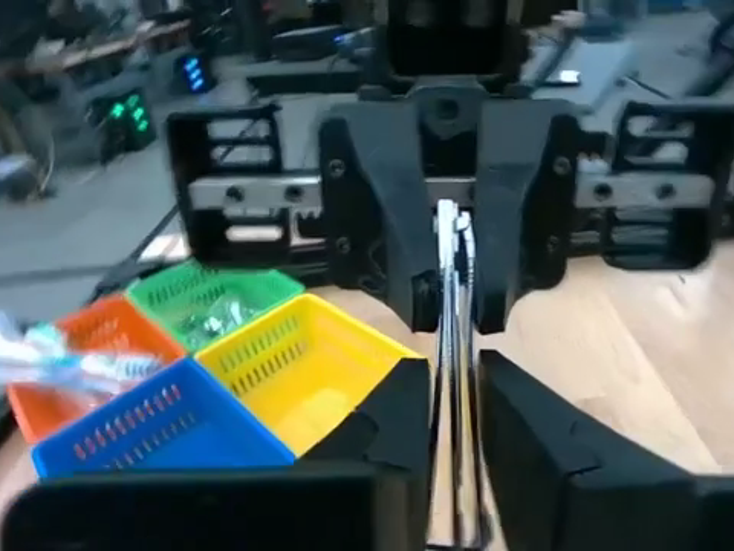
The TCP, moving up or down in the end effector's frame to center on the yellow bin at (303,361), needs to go 17 centimeters down.
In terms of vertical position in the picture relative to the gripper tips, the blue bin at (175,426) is further down.
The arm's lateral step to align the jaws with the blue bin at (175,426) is 19 centimeters to the left.
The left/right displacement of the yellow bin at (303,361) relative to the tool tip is 11 centimeters to the left.
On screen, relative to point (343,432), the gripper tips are higher.
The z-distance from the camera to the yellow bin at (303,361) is 45 centimeters.
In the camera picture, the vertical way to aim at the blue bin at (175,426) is down.
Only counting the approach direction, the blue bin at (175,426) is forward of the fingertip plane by 22 centimeters.
